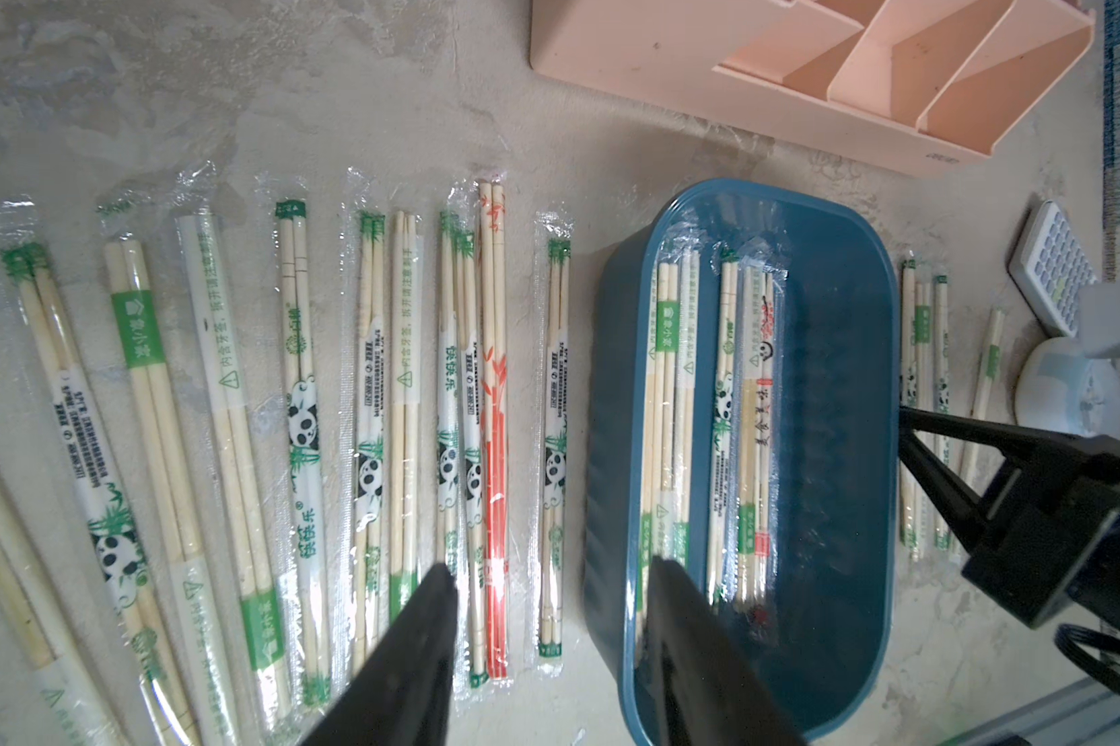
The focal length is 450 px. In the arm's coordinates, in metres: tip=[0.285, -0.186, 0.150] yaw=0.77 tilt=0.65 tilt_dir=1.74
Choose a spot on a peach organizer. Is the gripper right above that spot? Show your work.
Peach organizer: at (880, 52)
Where the gripper would land: (454, 461)
Gap right in the picture ~ 0.257 m
Gap up in the picture ~ 0.225 m
Picture right, in the arm's axes = (cos(yaw), sin(yaw)) = (cos(0.77), sin(0.77)) = (0.718, 0.696)
Picture up, in the arm's axes = (-sin(yaw), cos(yaw)) = (-0.696, 0.718)
Move = gap right * picture right + gap up * picture up = 0.257 * (0.718, 0.696) + 0.225 * (-0.696, 0.718) = (0.028, 0.340) m
Goal = tip + move = (0.285, -0.186) + (0.028, 0.340) = (0.313, 0.154) m
Distance to move = sqrt(0.028**2 + 0.340**2) = 0.341 m
Lined up (within 0.02 m)? 0.341 >= 0.02, so no
